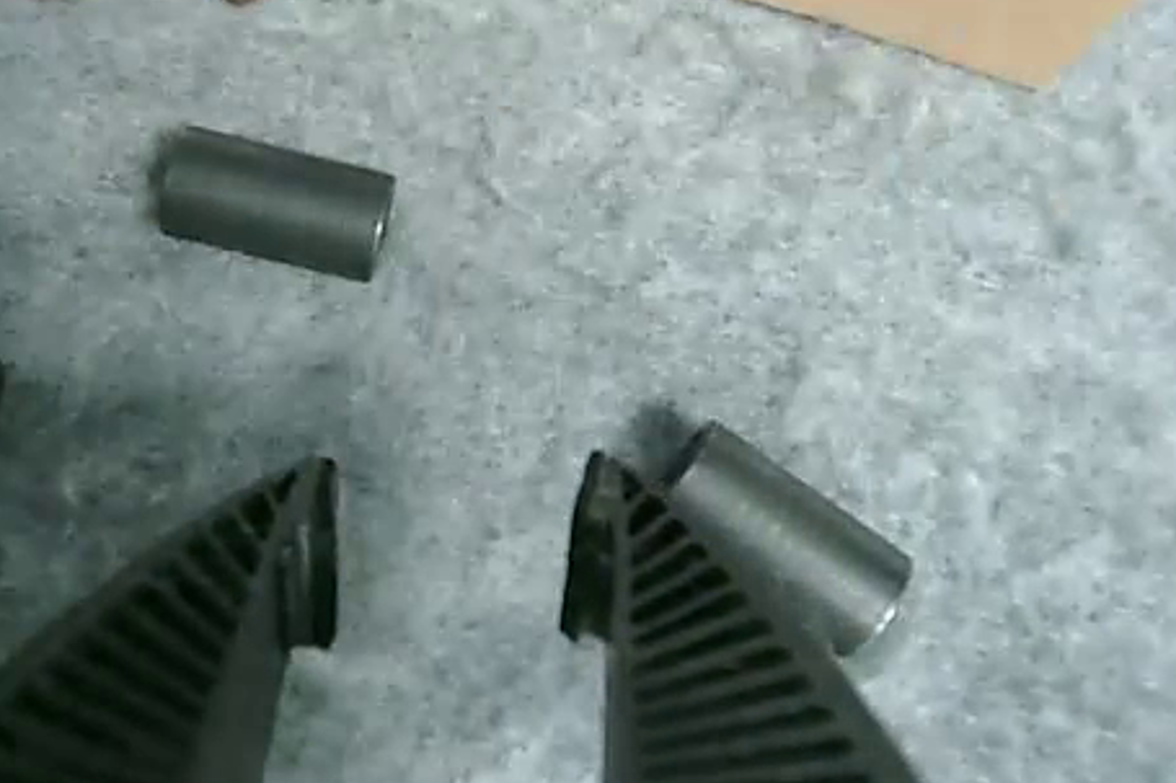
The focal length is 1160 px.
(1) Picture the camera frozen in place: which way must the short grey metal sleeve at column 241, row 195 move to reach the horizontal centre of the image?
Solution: right
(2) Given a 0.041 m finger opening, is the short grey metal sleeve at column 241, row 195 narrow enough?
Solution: Yes
